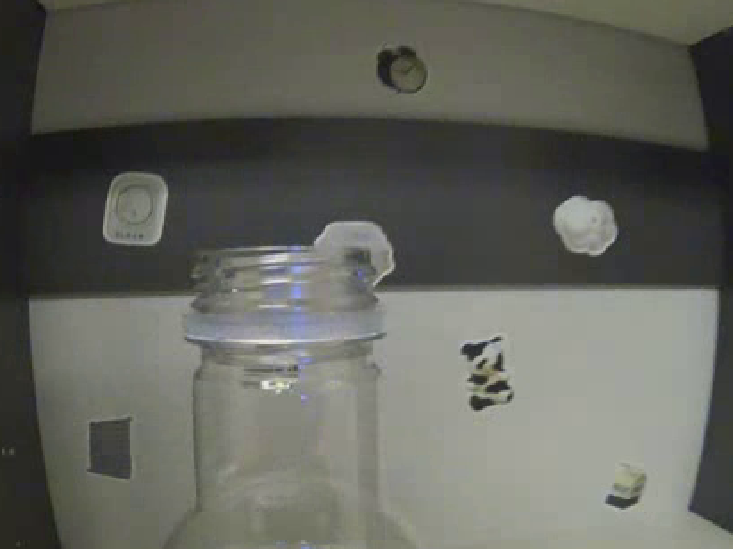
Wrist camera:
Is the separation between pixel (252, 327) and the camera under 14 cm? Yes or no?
yes

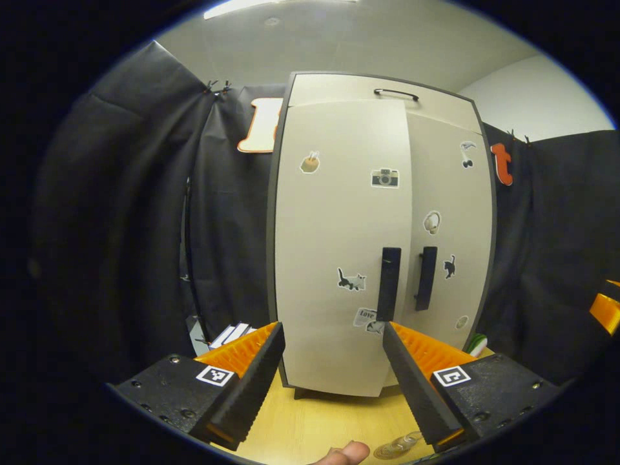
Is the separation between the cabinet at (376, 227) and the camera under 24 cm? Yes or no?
no

